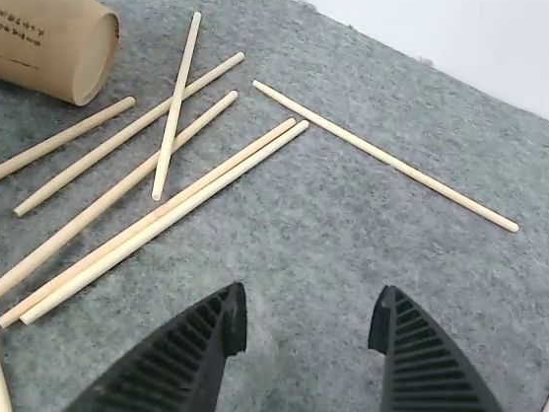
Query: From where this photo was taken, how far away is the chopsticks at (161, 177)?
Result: 24.1 cm
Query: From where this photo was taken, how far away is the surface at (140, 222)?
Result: 22.7 cm
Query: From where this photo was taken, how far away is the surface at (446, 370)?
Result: 10.0 cm
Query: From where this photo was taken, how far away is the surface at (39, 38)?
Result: 22.0 cm
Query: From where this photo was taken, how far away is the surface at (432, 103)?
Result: 35.2 cm
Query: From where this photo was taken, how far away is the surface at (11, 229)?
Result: 20.7 cm
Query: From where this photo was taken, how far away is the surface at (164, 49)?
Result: 31.1 cm
